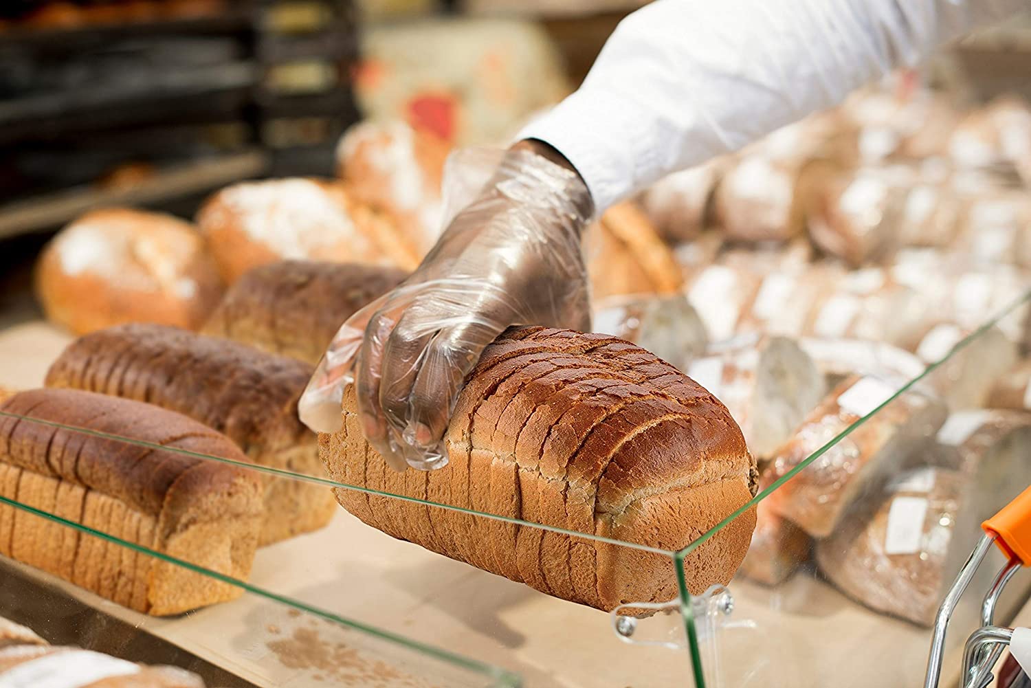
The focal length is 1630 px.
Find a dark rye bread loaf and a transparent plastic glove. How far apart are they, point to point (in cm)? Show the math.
Dark rye bread loaf: pixel (569, 473), depth ≈ 75.1 cm
Transparent plastic glove: pixel (460, 304), depth ≈ 82.6 cm
Offset across the image ≈ 9.6 cm
Depth offset = 82.6 − 75.1 = 7.5 cm
Straight-line distance = √(offset across the image² + depth offset²) = √(9.6² + 7.5²) = 12.2 cm
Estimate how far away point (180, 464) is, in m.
0.828
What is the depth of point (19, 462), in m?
0.852
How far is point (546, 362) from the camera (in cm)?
80.3
